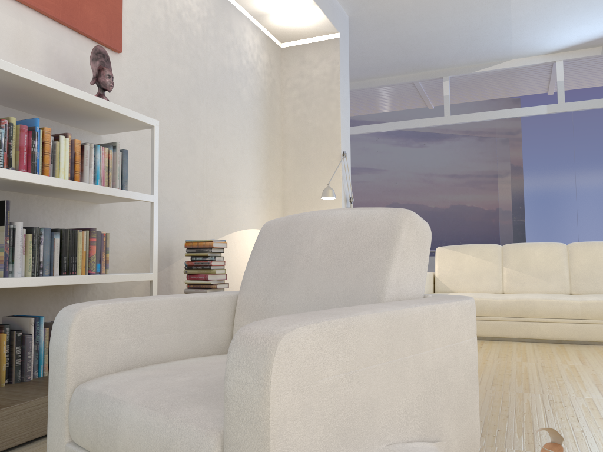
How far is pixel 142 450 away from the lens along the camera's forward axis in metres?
1.11

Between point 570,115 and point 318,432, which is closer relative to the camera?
point 318,432

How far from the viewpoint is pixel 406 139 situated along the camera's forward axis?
520 inches

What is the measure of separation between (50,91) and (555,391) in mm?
2961

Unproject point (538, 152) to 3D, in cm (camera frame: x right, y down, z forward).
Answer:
(333, -104, 735)

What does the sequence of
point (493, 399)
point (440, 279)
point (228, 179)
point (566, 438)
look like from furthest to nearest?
1. point (440, 279)
2. point (228, 179)
3. point (493, 399)
4. point (566, 438)

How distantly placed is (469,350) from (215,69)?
3898 mm

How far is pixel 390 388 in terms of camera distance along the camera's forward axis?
3.74 feet

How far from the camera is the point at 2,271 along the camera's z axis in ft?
7.46

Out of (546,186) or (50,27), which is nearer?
(50,27)

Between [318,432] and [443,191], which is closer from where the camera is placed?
[318,432]

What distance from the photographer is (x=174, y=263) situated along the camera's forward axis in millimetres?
4035

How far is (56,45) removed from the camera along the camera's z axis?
3.07 m

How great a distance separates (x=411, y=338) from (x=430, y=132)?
12.9m

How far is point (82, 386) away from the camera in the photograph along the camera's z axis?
54.3 inches

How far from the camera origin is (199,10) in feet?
14.8

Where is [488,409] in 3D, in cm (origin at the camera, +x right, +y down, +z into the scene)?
(86, 85, 241)

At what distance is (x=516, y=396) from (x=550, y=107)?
5.82 meters

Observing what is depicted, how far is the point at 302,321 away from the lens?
984 mm

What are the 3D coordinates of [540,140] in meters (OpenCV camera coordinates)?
(3.37, -1.20, 7.35)

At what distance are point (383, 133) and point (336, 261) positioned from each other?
11870mm

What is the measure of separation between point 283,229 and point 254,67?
4.00m

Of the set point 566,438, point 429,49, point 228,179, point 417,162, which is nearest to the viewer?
point 566,438
